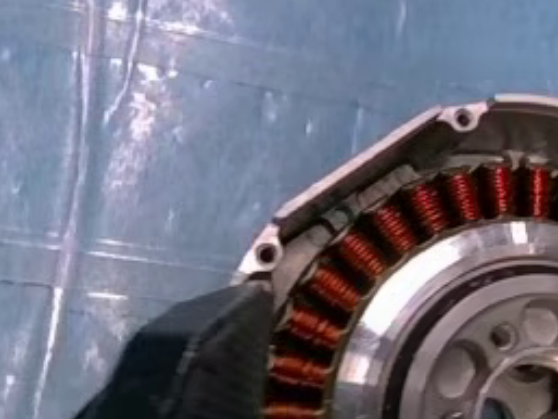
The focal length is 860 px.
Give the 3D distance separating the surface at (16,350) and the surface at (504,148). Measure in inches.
3.1 in
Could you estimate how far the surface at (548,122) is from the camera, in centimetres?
12.0 cm
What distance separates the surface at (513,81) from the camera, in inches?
6.1 in
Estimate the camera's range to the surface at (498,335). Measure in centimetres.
10.9 cm
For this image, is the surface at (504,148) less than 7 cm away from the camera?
Nope
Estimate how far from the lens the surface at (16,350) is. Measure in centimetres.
13.2 cm
